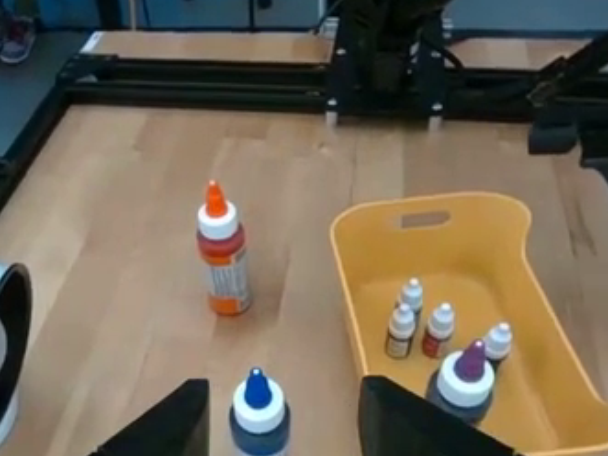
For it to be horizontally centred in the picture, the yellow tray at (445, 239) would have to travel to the left.
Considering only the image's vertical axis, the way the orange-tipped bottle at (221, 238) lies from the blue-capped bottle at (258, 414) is up.
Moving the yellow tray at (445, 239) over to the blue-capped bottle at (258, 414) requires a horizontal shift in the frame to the left.
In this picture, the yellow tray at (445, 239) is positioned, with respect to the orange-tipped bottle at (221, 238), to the right.
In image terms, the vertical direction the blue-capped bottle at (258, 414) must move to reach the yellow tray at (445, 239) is up.
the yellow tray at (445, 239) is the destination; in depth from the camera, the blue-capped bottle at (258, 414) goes farther
